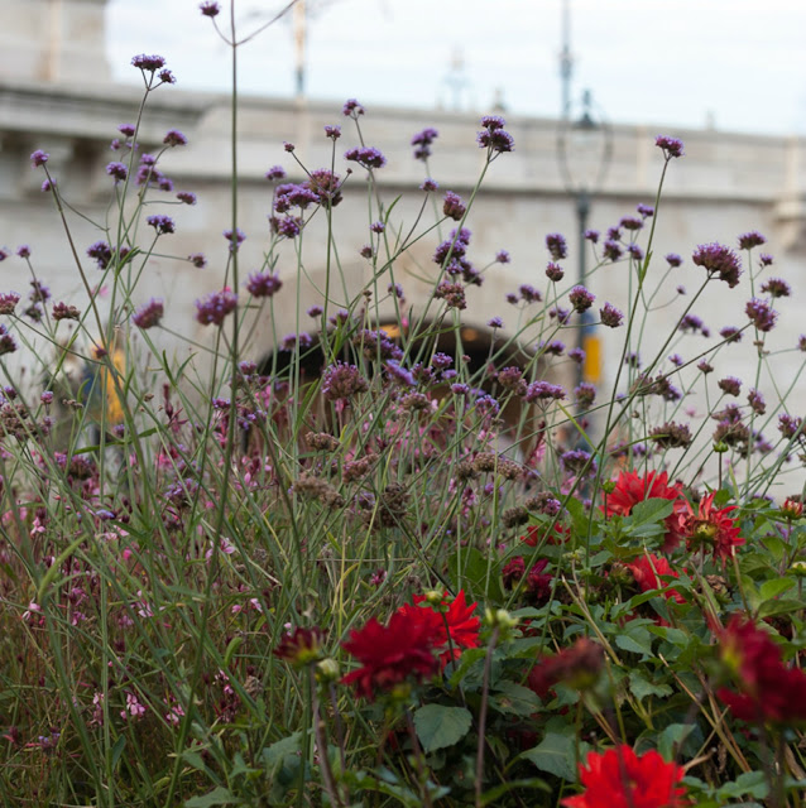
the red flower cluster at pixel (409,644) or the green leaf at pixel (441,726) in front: The red flower cluster
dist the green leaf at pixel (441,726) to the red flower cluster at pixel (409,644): 0.3 metres
